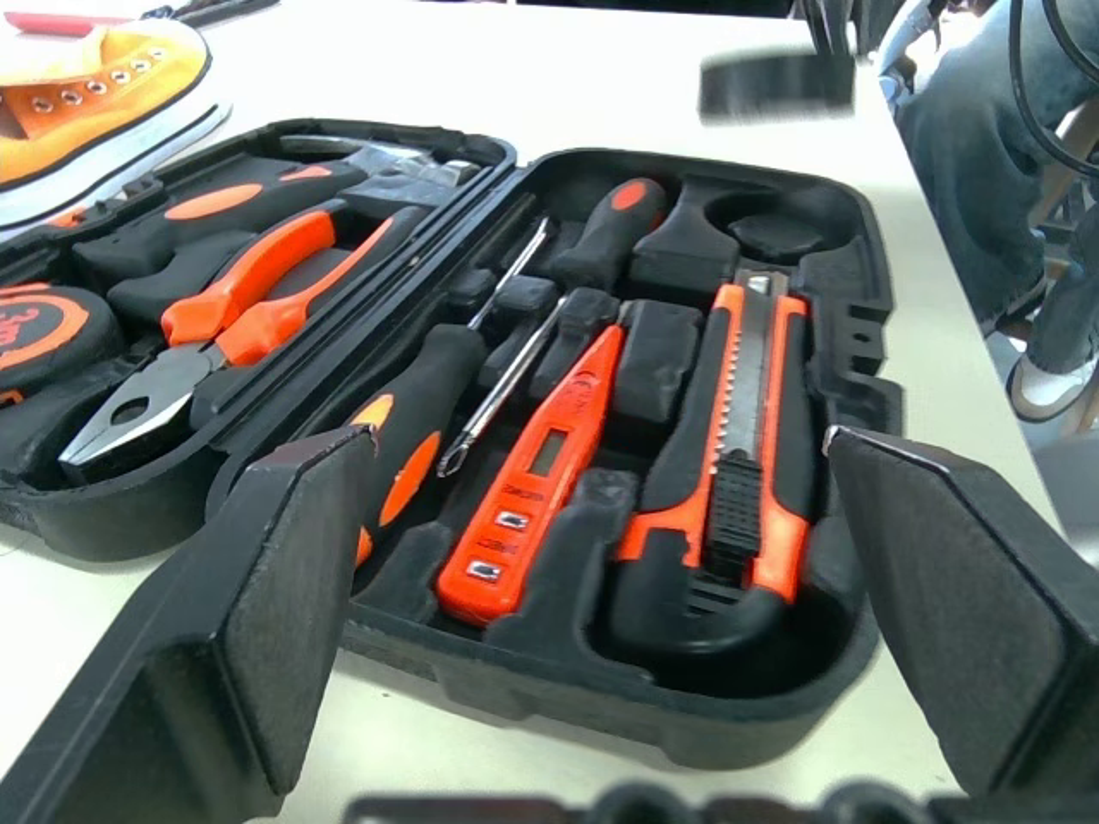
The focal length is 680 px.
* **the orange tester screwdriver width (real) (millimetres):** 18
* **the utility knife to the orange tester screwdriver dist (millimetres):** 49
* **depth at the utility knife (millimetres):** 159
